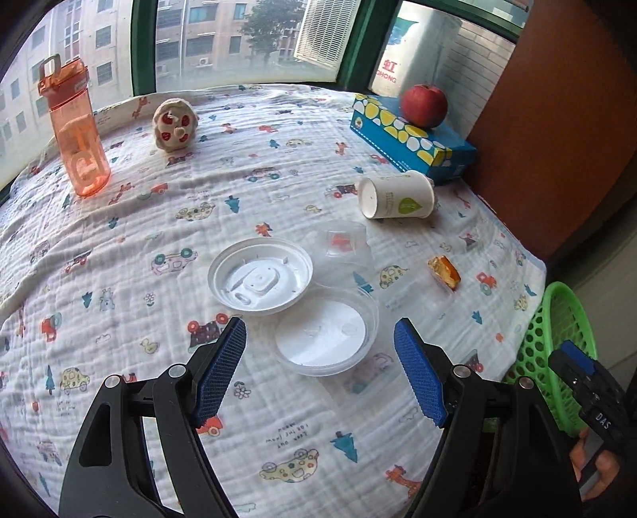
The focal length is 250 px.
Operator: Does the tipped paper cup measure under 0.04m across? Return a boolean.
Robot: False
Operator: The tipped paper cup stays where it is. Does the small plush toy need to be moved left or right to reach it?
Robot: Right
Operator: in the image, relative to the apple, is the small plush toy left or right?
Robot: Left
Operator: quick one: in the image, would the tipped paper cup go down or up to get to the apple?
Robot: Up
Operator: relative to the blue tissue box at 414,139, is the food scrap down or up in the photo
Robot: Down
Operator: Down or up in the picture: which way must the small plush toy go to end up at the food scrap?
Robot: Down
